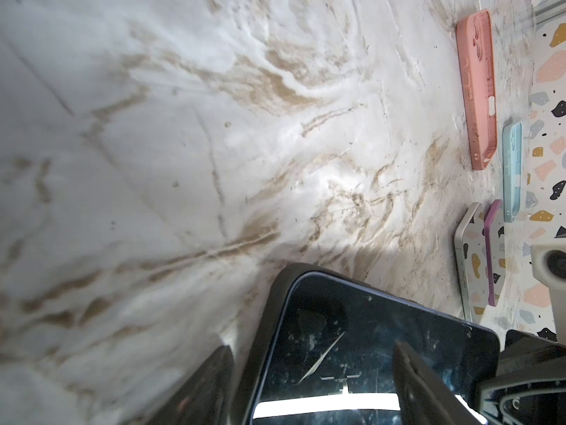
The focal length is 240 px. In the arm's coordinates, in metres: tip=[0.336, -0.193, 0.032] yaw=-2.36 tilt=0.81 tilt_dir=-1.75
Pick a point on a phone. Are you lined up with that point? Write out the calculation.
Phone: pixel (317, 372)
Going straight down, the gripper lands at: (296, 352)
Offset right in the picture ~ 0.011 m
Offset up in the picture ~ -0.012 m
Picture right, in the arm's axes = (cos(yaw), sin(yaw)) = (cos(-2.36), sin(-2.36)) = (-0.710, -0.704)
Picture up, in the arm's axes = (-sin(yaw), cos(yaw)) = (0.704, -0.710)
Move = offset right * picture right + offset up * picture up = 0.011 * (-0.710, -0.704) + (-0.012) * (0.704, -0.710) = (-0.016, 0.001) m
Target = tip + move = (0.336, -0.193) + (-0.016, 0.001) = (0.320, -0.192) m
Distance to move = sqrt((-0.016)**2 + 0.001**2) = 0.016 m
Lined up (within 0.02 m)? 0.016 < 0.02, so yes
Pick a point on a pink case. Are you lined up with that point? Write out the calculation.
Pink case: pixel (473, 28)
Going straight down, the gripper lands at: (296, 352)
Offset right in the picture ~ 0.232 m
Offset up in the picture ~ 0.231 m
Picture right, in the arm's axes = (cos(yaw), sin(yaw)) = (cos(-2.36), sin(-2.36)) = (-0.710, -0.704)
Picture up, in the arm's axes = (-sin(yaw), cos(yaw)) = (0.704, -0.710)
Move = offset right * picture right + offset up * picture up = 0.232 * (-0.710, -0.704) + 0.231 * (0.704, -0.710) = (-0.002, -0.327) m
Target = tip + move = (0.336, -0.193) + (-0.002, -0.327) = (0.334, -0.520) m
Distance to move = sqrt((-0.002)**2 + (-0.327)**2) = 0.327 m
Lined up (within 0.02 m)? 0.327 >= 0.02, so no
